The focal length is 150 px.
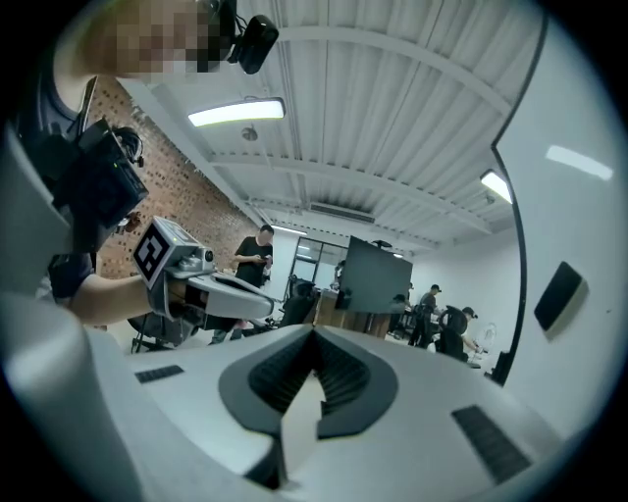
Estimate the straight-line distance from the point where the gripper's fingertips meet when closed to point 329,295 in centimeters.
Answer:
197.2

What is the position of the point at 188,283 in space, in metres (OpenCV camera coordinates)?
(-0.142, 0.039, 0.140)

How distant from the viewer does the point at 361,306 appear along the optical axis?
4.649 feet

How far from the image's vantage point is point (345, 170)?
2116 millimetres

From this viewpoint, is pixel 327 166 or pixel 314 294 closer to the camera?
pixel 314 294

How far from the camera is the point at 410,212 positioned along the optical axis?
278.4cm

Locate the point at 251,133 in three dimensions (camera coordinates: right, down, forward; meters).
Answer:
(-0.685, -1.312, 1.354)

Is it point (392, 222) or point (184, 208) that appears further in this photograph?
point (392, 222)

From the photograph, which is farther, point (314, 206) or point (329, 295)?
point (314, 206)

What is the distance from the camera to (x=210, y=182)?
2.463 metres

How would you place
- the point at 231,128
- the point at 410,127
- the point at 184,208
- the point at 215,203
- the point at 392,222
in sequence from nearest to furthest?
the point at 410,127, the point at 231,128, the point at 184,208, the point at 215,203, the point at 392,222

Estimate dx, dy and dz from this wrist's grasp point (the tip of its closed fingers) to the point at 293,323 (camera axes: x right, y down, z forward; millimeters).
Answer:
(-180, 686, 1294)

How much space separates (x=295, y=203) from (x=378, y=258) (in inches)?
109.21

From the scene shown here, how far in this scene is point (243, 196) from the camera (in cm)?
367.8

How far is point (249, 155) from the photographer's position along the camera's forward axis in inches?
86.34

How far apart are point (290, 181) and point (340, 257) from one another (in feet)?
8.603

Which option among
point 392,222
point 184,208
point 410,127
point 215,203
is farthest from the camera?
point 392,222

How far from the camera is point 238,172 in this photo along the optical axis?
107.86 inches

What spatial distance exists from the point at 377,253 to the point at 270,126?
2.092m

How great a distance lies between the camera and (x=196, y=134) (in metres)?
1.707

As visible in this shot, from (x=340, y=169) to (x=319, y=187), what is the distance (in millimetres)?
775

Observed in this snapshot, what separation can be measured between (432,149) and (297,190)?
2.519m

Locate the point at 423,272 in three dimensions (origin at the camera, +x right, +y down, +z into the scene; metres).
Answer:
(3.468, 0.695, 3.987)

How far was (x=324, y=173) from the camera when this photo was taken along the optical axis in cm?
211.9

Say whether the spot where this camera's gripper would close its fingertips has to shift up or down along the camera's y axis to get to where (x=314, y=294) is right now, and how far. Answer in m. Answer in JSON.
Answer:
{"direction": "down", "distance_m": 0.436}

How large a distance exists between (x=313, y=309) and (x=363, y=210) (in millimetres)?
2477

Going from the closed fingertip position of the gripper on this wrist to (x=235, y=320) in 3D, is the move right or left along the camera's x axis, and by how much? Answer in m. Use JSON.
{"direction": "left", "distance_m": 0.101}
